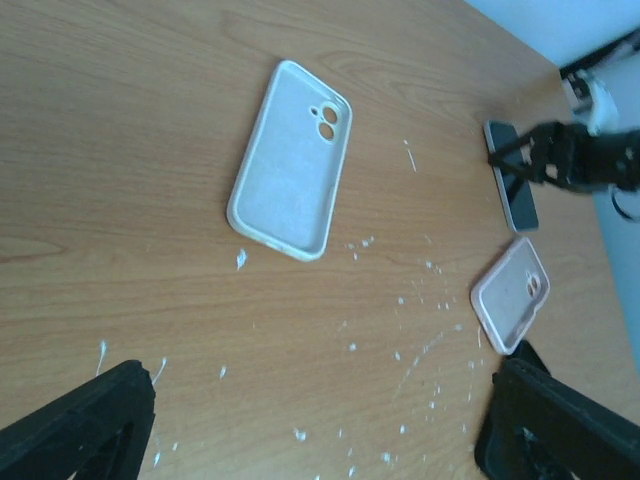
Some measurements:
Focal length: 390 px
- Can you measure the spot at (72, 375) to the spot at (569, 398), in mm?
- About 207 mm
- I need the depth offset of the spot at (433, 207) relative to the spot at (569, 398), please. (Unit: mm)
- About 327 mm
- As seen in the photo, which lies farther from the camera: the spot at (482, 353) or the spot at (90, 385)?
- The spot at (482, 353)
- Which one's further back, the spot at (72, 375) or the spot at (123, 85)?
- The spot at (123, 85)
- How far away does the spot at (59, 228) sit from the point where this was shot, in mm?
- About 199 mm
- How far is the spot at (123, 85) away from the spot at (59, 228), in mm?
- About 96 mm
